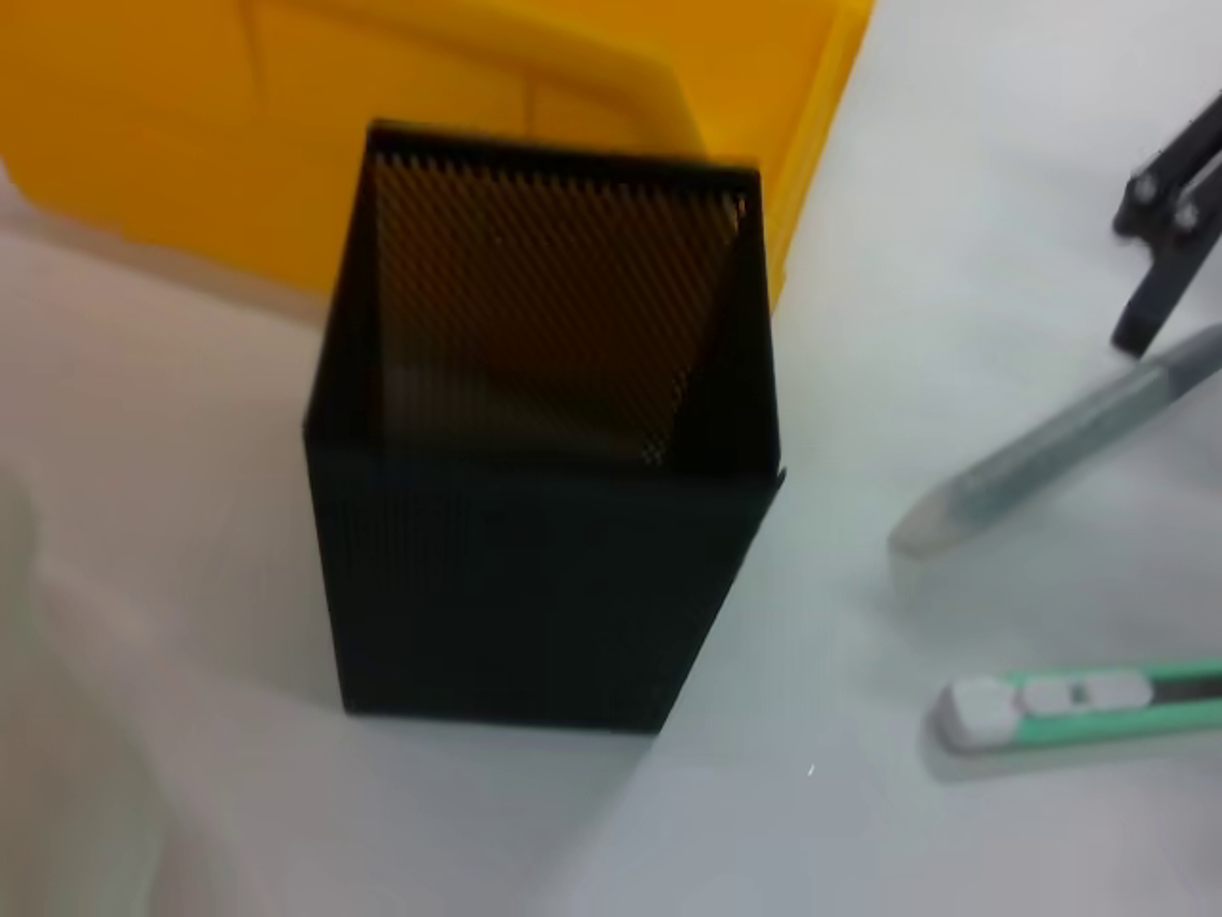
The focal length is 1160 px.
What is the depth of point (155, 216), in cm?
31.5
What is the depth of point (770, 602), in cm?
28.8
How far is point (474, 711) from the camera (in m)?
0.25
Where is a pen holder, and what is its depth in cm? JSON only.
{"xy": [545, 396], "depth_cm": 26.6}
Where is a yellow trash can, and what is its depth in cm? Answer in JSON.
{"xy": [197, 125], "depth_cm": 27.6}
